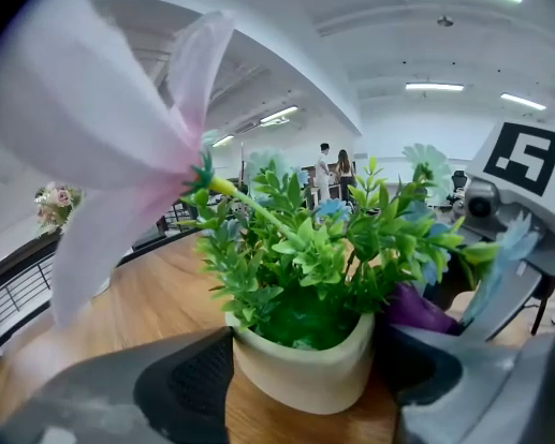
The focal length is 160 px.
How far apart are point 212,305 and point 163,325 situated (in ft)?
0.265

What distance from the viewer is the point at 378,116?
3425 mm

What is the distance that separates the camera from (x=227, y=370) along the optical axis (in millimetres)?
62

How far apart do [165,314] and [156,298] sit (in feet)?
0.232

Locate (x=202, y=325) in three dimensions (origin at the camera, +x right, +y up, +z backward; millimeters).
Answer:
(-107, -136, -187)

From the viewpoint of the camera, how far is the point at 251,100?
3.892 metres

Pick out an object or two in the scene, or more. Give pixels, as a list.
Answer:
- pot (298, 367)

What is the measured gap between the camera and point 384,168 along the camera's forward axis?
370.7cm

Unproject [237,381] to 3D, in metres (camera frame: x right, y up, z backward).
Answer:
(-0.043, -0.145, -0.108)

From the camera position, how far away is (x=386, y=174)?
12.182ft

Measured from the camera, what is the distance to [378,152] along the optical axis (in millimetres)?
3695

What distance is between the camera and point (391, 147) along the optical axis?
346.8cm

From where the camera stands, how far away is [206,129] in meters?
5.376
